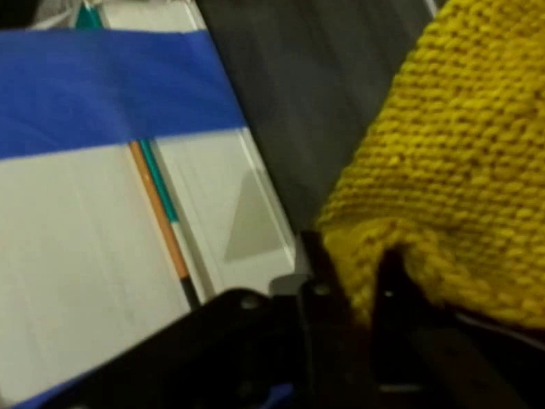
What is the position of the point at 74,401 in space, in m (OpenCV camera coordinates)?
(-0.034, 0.034, 0.085)

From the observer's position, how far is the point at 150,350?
0.099m

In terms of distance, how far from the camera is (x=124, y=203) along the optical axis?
179 mm

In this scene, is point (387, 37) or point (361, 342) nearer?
point (361, 342)

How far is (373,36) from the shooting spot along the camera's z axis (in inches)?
6.35

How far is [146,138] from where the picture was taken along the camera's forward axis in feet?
0.631

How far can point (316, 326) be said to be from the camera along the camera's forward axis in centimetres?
10.5

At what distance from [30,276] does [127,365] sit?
0.078 metres

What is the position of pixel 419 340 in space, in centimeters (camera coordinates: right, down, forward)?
(2.9, 2.7, 10.2)

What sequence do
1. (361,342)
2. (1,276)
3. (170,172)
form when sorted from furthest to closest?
(170,172), (1,276), (361,342)

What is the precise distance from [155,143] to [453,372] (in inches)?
5.44

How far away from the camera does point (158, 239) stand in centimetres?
18.0

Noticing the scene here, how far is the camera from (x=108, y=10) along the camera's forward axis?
202 millimetres

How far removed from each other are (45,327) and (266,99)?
0.119 m

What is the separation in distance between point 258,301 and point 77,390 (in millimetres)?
45

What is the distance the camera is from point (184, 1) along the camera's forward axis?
221mm

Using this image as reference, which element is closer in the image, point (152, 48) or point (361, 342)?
point (361, 342)
